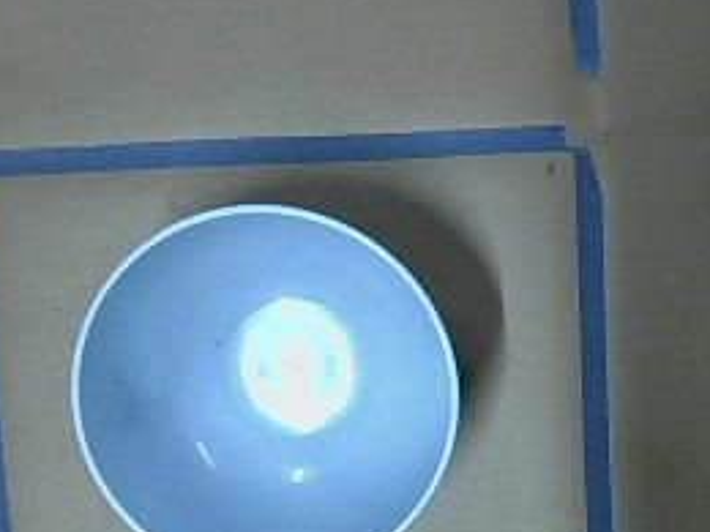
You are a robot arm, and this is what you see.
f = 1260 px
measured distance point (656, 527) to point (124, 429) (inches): 8
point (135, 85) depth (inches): 20
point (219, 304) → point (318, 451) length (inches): 3
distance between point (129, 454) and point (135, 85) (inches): 5
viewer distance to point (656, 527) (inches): 19
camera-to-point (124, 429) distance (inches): 19
